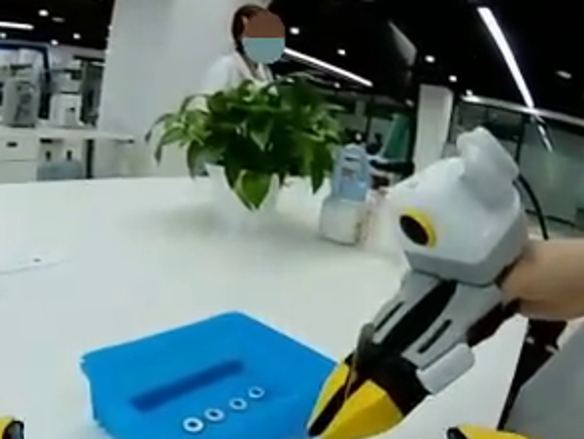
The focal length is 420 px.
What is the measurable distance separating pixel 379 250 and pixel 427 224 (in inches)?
25.82

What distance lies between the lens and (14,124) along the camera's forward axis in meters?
2.685

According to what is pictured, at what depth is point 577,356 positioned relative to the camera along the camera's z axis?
343 millimetres

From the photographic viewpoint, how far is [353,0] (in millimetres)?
3955

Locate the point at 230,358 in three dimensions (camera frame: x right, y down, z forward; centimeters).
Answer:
(-5.6, 13.1, 37.9)

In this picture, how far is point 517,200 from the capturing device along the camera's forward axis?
0.224 metres

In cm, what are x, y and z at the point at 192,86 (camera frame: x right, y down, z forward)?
(-75.5, -103.2, 308.2)

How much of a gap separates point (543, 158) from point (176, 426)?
18.138ft

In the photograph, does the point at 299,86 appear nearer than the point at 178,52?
Yes

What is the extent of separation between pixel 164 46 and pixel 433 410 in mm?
3086

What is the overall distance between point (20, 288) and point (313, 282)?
1.380 feet

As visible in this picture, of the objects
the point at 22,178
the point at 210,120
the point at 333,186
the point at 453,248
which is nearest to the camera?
the point at 453,248

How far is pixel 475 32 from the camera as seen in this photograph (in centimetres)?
405.4

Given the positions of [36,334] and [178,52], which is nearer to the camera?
[36,334]

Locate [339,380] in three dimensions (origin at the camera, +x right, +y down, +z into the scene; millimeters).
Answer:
(31, 97, 242)

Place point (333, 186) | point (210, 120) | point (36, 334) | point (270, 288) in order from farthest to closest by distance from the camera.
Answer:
1. point (333, 186)
2. point (210, 120)
3. point (270, 288)
4. point (36, 334)

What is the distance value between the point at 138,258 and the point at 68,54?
210.95 inches

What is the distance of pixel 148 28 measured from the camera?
9.753 ft

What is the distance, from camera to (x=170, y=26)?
110.83 inches

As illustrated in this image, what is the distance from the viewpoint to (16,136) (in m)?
2.190

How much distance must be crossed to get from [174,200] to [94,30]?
4.927m

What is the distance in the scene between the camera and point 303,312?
536mm

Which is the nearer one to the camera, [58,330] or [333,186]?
[58,330]
